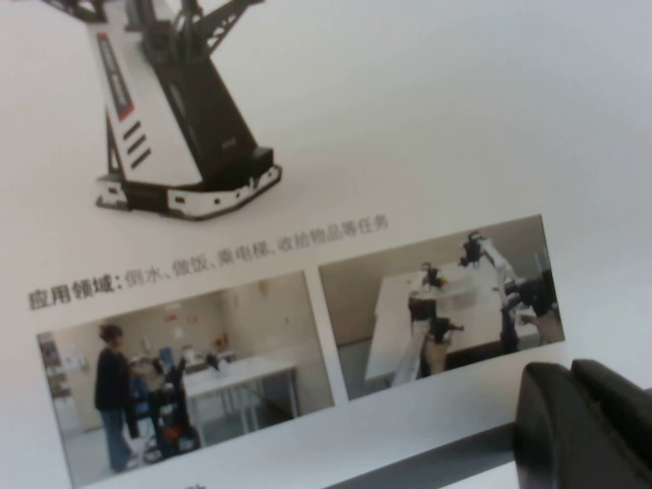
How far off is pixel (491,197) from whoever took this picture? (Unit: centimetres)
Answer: 12.8 cm.
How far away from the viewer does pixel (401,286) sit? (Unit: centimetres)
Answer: 12.3 cm.
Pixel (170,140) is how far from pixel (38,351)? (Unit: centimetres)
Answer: 4.4 cm.
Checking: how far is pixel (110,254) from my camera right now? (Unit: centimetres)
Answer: 11.1 cm.
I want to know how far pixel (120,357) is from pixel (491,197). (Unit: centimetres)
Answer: 7.9 cm.
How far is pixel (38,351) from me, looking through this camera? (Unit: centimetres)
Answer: 10.8 cm.
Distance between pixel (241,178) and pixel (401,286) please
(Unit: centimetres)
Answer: 3.8 cm.
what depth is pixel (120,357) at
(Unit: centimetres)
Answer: 11.1 cm.
